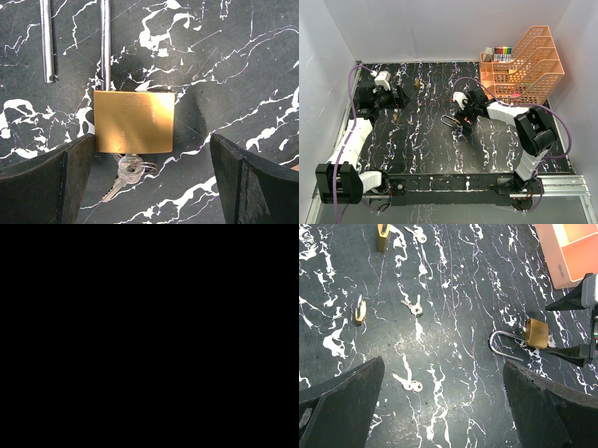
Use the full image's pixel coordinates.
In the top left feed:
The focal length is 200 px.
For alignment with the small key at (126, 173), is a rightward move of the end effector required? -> no
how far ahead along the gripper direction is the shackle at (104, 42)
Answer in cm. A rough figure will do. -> 4
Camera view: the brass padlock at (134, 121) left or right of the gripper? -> left
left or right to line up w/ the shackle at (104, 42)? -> left
